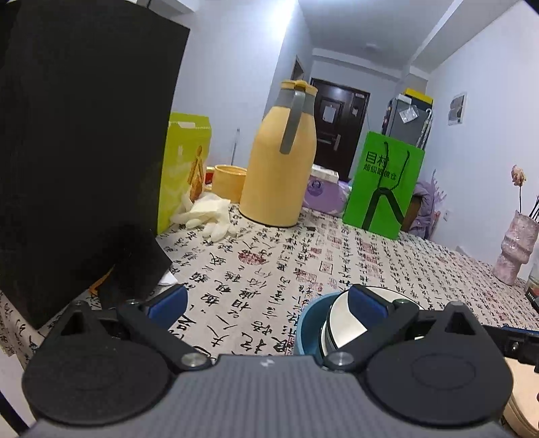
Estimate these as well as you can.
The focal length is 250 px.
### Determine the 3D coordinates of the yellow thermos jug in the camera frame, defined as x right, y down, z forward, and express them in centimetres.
3.0, -14.2, 47.8

